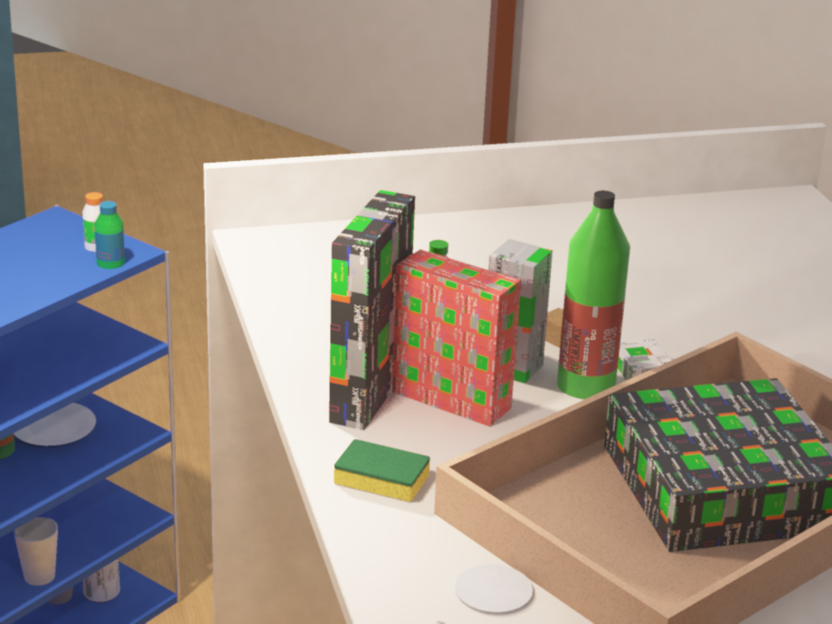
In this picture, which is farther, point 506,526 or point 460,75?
point 460,75

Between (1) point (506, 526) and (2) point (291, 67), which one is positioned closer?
(1) point (506, 526)

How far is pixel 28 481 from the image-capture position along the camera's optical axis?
3229 mm

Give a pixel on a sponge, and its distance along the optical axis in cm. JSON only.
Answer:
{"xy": [382, 470], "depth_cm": 230.4}

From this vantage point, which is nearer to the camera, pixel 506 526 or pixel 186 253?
pixel 506 526

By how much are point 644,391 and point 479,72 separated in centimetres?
301.6

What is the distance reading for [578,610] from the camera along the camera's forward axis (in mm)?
2098

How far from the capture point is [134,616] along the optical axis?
3.52m

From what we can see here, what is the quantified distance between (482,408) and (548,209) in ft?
2.50

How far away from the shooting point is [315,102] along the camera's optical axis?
577.0 cm

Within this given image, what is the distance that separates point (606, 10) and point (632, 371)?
2546 millimetres

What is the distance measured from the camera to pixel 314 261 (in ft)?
9.56

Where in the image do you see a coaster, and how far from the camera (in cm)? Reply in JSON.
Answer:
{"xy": [493, 589], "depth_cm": 212.7}

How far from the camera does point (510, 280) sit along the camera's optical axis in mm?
2412

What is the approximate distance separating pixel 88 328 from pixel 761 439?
1.52 meters

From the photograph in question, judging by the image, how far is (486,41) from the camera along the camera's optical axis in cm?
523.0

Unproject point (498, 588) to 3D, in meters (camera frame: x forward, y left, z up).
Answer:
(2.129, -0.102, -0.341)

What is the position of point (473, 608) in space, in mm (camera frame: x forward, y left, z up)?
(2096, -69, -359)

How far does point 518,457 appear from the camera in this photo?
7.647 ft
